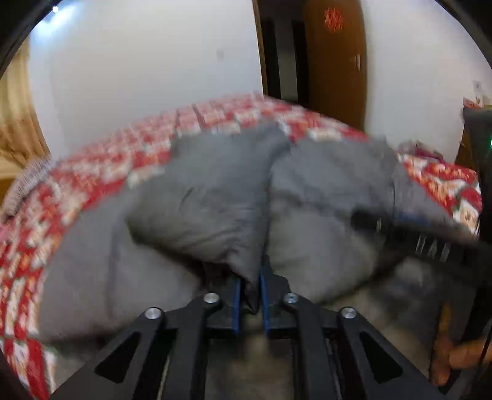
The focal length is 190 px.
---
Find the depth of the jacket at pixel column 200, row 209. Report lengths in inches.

About 5.0 inches.

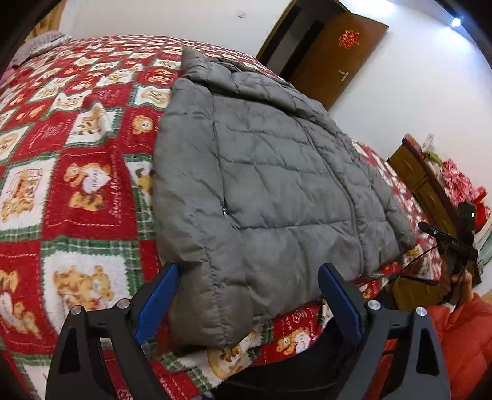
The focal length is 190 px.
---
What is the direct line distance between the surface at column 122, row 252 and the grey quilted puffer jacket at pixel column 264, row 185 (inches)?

About 5.4 inches.

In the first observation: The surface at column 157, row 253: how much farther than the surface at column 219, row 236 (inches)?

About 1.2 inches.

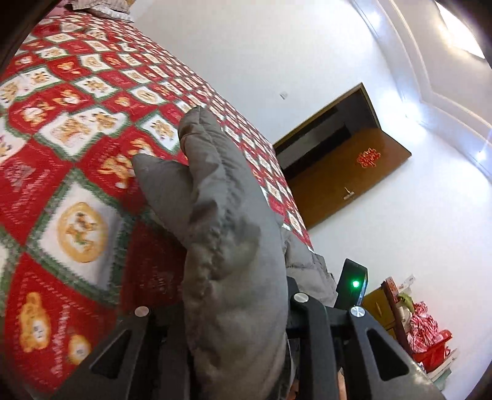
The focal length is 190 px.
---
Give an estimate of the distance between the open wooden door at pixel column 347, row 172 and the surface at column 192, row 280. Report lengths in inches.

About 97.8 inches.

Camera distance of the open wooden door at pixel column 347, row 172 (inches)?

About 83.8 inches.

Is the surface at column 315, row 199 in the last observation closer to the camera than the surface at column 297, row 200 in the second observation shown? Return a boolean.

False

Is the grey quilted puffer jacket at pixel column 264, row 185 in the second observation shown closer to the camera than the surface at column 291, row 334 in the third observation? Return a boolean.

False

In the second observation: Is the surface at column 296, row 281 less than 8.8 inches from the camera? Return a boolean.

True

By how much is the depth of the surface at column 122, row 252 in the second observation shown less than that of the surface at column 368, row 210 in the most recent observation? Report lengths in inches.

66.2 inches.

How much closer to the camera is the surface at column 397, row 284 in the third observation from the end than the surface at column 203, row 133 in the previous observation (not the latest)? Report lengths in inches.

2.7 inches.

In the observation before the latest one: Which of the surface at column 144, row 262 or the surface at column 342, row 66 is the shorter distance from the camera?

The surface at column 144, row 262.

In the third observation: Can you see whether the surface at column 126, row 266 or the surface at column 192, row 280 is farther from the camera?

The surface at column 126, row 266.

